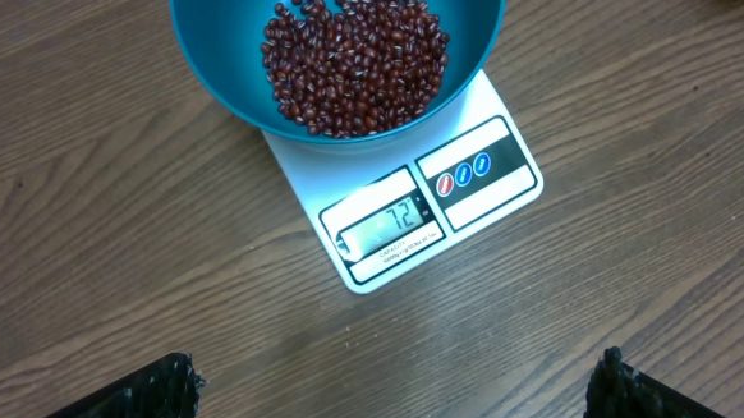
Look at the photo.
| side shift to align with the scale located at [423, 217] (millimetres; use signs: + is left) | -16 |
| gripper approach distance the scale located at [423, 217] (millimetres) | 182 |
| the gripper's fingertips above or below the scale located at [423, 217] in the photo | below |
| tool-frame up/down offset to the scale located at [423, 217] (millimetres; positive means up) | -42 |
